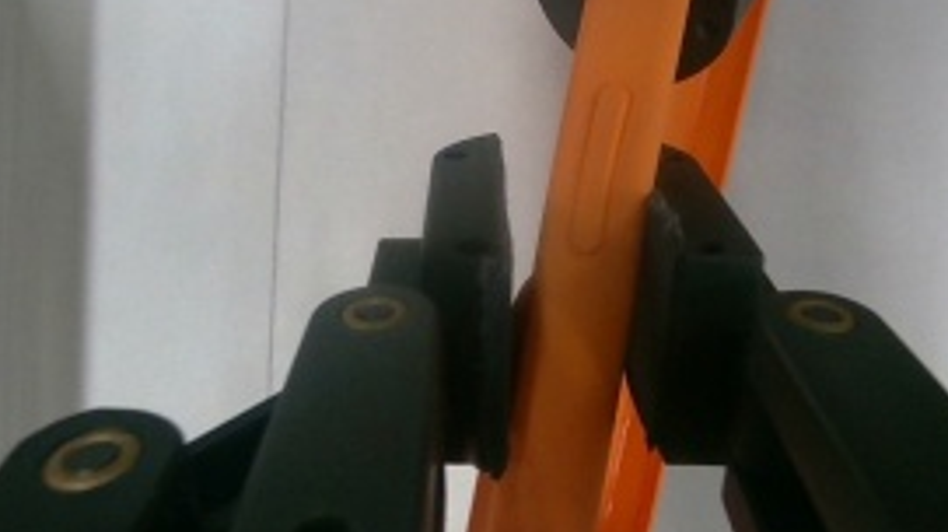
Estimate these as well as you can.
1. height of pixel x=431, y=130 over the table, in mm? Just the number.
0
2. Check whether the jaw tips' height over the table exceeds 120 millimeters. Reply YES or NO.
NO
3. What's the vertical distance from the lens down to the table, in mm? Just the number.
182
